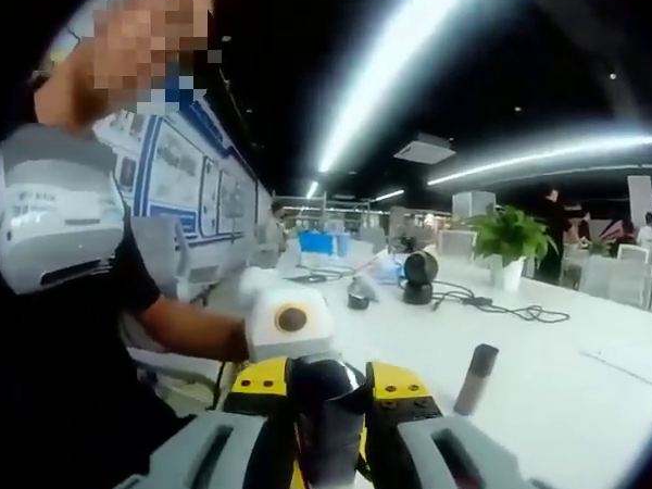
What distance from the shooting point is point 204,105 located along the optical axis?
6.748ft

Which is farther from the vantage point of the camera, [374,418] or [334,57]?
[334,57]

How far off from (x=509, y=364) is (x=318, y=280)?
653mm

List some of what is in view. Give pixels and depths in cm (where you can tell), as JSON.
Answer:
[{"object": "table", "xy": [556, 364]}, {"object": "potted plant", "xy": [508, 234], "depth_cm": 61.7}, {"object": "person", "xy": [62, 359]}, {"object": "dark cap", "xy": [326, 401], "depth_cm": 7.6}]

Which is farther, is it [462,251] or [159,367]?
[462,251]

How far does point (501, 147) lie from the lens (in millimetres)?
2843

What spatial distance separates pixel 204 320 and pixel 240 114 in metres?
3.392

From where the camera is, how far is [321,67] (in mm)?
1959

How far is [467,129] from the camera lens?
272.8 centimetres

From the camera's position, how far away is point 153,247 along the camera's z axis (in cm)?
91.1

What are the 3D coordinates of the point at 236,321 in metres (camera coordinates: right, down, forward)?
(-0.129, 0.107, 0.297)

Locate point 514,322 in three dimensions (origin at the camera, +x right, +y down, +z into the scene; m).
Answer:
(0.441, 0.181, 0.384)

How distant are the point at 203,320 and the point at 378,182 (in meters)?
5.508

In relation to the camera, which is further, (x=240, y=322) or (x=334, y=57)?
(x=334, y=57)

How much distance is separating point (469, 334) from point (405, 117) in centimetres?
332.0

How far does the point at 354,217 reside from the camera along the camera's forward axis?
5.286 meters

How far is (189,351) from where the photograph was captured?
0.930ft

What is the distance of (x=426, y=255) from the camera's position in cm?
56.4
